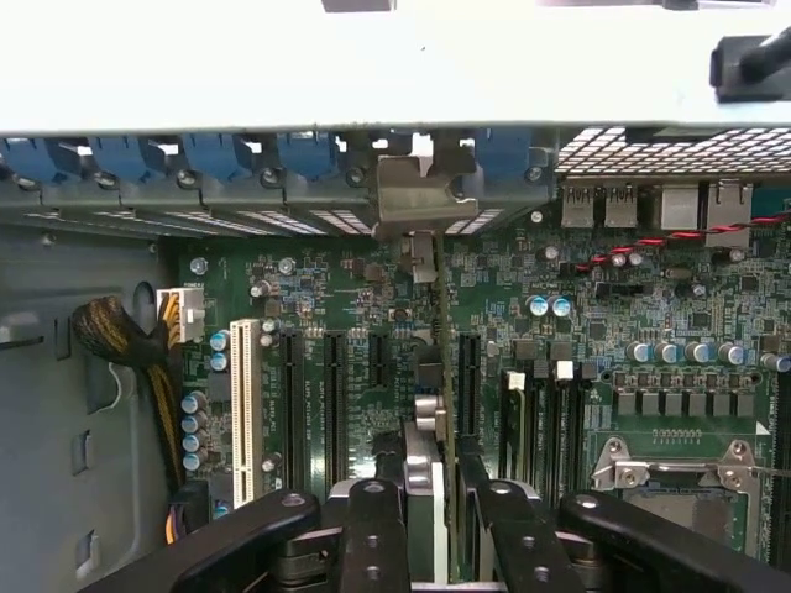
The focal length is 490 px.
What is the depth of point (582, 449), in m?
0.222
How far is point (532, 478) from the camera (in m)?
0.223
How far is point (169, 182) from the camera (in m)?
0.115
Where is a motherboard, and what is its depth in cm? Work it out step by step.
Location: (619, 376)
Edge pixels: (201, 343), (776, 394)
Span in the image = sqrt((776 - 201)^2 + (394 - 343)^2) = 577 px
Actual span ≈ 26.5 cm
Distance from the camera = focal length * actual span / span in the image = 490 * 26.5 / 577 = 22.5 cm
